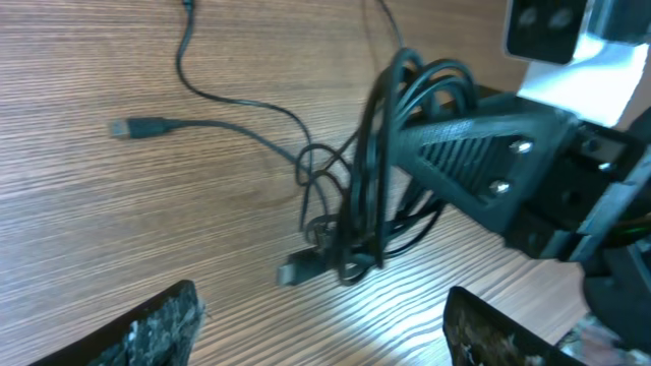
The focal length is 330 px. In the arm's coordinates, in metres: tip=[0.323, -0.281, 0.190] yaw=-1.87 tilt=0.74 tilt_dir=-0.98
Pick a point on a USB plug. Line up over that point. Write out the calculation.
USB plug: at (133, 128)
Going straight down, the gripper lands at: (201, 244)
Error right in the image ≈ -0.054 m
Error up in the image ≈ 0.088 m
Image right, in the arm's axes = (cos(yaw), sin(yaw)) = (cos(-1.87), sin(-1.87)) = (-0.295, -0.956)
Image up, in the arm's axes = (-sin(yaw), cos(yaw)) = (0.956, -0.295)
Move = error right * image right + error up * image up = -0.054 * (-0.295, -0.956) + 0.088 * (0.956, -0.295) = (0.100, 0.026) m
Target = tip + move = (0.323, -0.281) + (0.100, 0.026) = (0.423, -0.255) m
Distance to move = sqrt(0.100^2 + 0.026^2) = 0.103 m
Lined up before the move (within 0.02 m)? 0.103 >= 0.02, so no
